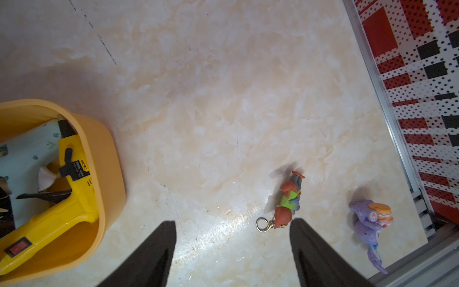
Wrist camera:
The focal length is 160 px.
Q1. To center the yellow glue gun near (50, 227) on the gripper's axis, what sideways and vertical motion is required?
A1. 20.2 cm to the left, 7.2 cm down.

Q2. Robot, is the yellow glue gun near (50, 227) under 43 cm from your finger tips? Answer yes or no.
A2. Yes.

